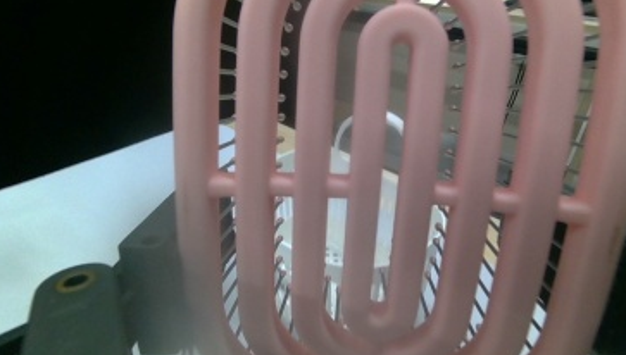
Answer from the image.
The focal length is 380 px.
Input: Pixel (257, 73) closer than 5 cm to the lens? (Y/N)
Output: N
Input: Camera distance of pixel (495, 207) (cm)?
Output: 6
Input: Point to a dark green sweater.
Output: can't see any dark green sweater
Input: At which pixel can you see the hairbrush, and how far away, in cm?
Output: (407, 169), 6 cm
